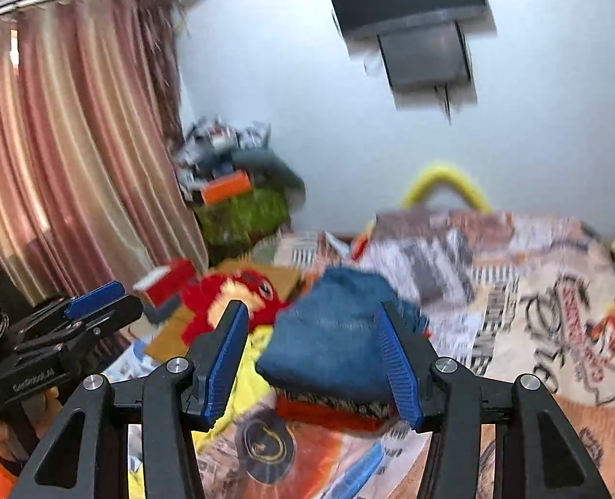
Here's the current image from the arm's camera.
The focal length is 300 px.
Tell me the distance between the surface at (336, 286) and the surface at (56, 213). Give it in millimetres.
1579

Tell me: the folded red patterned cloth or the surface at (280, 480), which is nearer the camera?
surface at (280, 480)

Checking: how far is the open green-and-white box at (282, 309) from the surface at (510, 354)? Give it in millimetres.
Can't see any open green-and-white box

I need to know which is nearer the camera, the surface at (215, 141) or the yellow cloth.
yellow cloth

